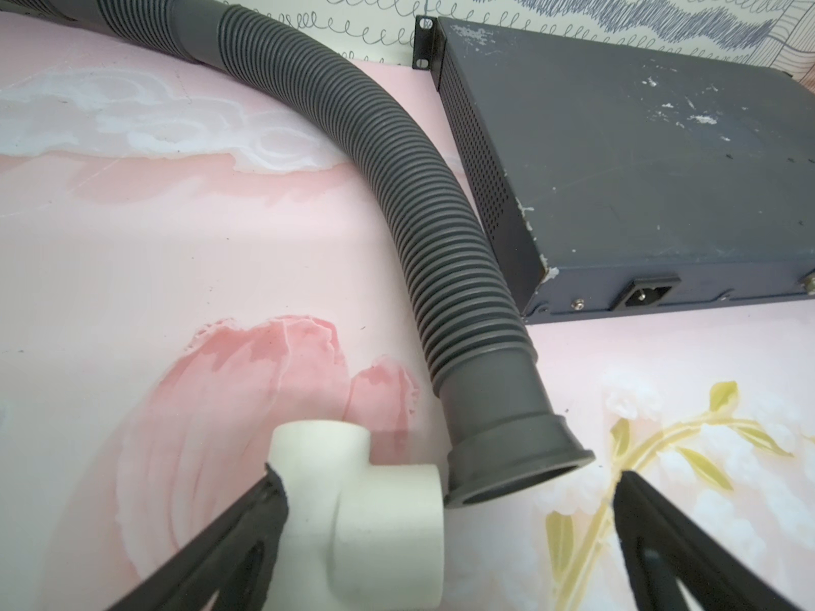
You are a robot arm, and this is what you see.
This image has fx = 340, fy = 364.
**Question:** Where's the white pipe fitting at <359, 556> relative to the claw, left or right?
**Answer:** left

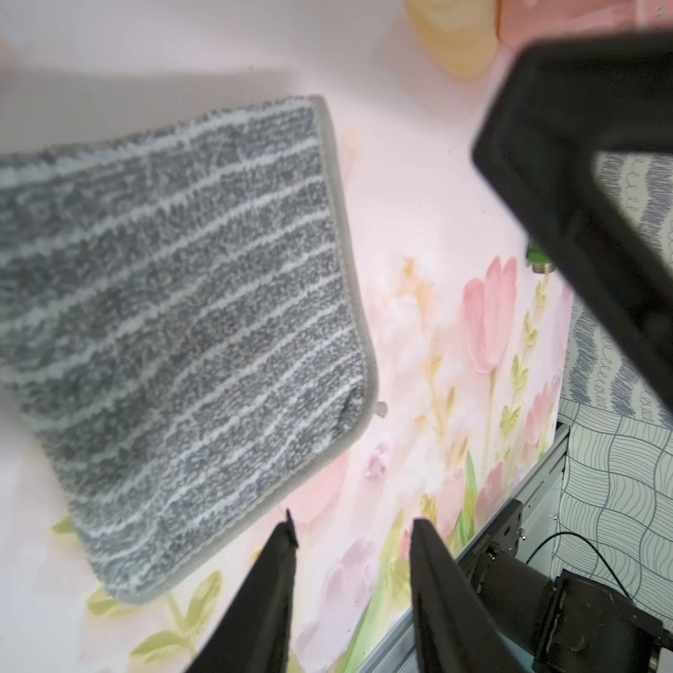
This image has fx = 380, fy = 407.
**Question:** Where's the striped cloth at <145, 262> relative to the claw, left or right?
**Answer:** left

